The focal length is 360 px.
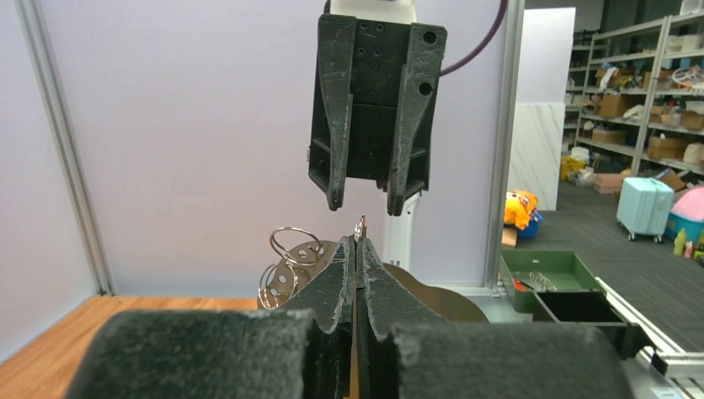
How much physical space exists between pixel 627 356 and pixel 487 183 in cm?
41.9

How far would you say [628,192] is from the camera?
3.161m

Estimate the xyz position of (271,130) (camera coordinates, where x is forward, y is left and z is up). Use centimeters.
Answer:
(82.5, 19.9, 16.5)

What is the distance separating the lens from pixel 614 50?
5.051m

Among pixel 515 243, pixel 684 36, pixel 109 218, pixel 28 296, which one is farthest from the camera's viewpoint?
pixel 684 36

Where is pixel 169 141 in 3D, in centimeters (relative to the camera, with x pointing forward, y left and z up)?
(84.4, 44.6, 14.5)

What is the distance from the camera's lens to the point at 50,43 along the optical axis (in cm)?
78.8

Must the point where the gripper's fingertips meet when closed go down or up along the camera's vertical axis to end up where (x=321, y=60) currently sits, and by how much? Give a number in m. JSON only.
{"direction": "up", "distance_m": 0.099}

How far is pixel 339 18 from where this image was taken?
20.7 centimetres

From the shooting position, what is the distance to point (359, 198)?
2.828ft

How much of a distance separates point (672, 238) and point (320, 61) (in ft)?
12.882

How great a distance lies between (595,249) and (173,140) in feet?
10.545

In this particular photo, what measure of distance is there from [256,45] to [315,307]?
0.809 m

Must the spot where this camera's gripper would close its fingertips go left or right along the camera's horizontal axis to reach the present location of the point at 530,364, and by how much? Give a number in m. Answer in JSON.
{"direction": "right", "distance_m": 0.017}

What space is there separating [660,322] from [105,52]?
9.143 feet

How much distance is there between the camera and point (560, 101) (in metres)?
3.694

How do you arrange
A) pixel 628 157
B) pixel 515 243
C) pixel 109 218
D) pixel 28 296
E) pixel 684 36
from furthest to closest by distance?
pixel 628 157, pixel 684 36, pixel 515 243, pixel 109 218, pixel 28 296

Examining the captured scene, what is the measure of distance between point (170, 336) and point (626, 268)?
329.5 cm

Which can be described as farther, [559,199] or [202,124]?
[559,199]

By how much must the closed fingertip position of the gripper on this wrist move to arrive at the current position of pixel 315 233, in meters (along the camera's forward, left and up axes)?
(0.746, 0.105, -0.060)

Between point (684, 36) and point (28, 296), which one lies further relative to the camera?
point (684, 36)

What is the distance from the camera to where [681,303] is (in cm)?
219.3

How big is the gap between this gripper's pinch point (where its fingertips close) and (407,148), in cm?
6.4

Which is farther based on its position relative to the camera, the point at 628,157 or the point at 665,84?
the point at 628,157

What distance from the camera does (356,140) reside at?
24.0 centimetres

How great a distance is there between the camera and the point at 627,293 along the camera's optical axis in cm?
231.3

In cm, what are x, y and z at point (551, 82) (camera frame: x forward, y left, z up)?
(364.3, -197.6, 122.9)
